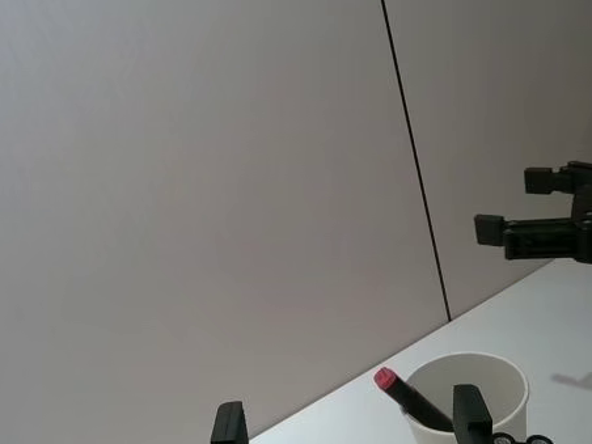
**Question:** The surface at (216, 316) is less than 120 centimetres from camera, true?
**Answer:** yes

**Question:** What is the direct line distance between the surface at (398, 258) and the surface at (476, 138)? A rough figure will do.
**Answer:** roughly 17 centimetres

**Question:** Depth to the surface at (476, 138), please. A rough figure will do.
**Answer:** roughly 60 centimetres

**Question:** Tell me the distance between the surface at (553, 62) and the surface at (216, 316). A rough figure will do.
**Answer:** roughly 51 centimetres

**Question:** What distance separates the surface at (506, 297) from the surface at (465, 67)? A rough figure will do.
**Answer:** roughly 29 centimetres

